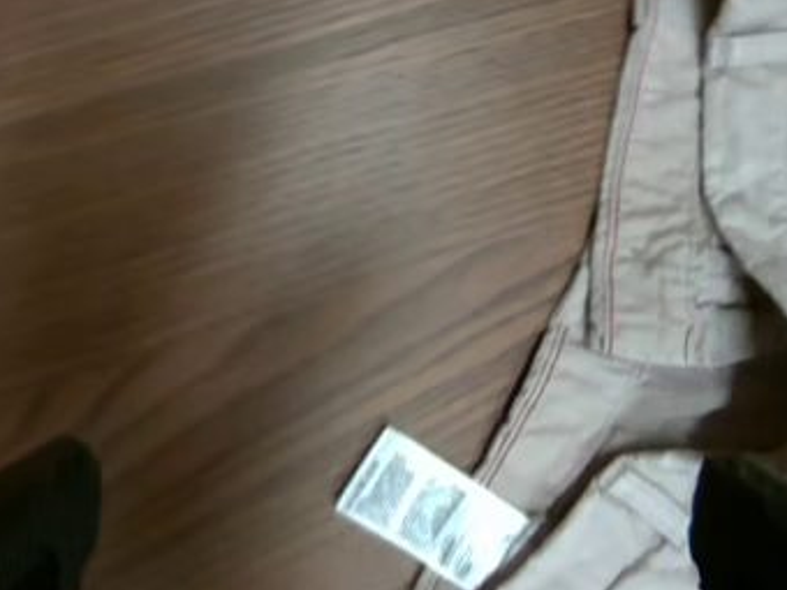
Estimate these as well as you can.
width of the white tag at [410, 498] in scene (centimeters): 3.6
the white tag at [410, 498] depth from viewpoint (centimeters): 29.1
